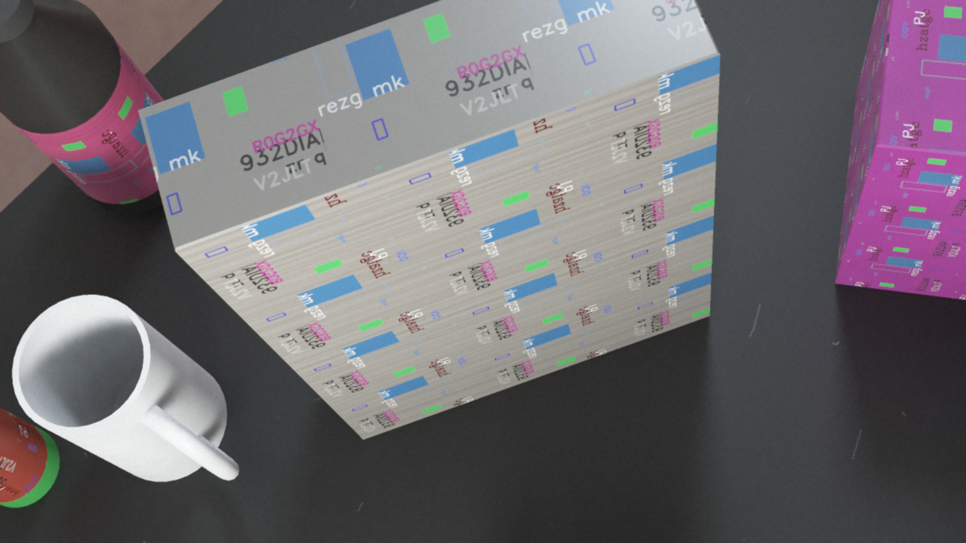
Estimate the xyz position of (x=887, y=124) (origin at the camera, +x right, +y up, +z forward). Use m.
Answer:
(0.160, 0.058, 0.555)

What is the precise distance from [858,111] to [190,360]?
1.168 feet

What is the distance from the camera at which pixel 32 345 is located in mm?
645

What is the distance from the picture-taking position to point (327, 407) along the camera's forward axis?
72.6 cm

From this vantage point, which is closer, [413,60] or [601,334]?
[413,60]

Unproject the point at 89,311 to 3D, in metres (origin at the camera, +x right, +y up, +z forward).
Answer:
(-0.184, -0.019, 0.656)

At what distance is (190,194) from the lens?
1.512 ft

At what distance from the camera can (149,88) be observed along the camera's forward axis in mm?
730

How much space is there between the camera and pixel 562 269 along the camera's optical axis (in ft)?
1.92

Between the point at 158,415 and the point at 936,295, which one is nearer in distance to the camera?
the point at 158,415

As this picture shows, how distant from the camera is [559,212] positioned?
0.53 meters

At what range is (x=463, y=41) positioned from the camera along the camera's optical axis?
466mm

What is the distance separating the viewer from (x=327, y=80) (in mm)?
468

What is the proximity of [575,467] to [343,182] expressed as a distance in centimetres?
28.9

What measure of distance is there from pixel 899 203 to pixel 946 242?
47 mm

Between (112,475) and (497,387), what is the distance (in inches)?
8.16

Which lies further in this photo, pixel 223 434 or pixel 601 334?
pixel 223 434
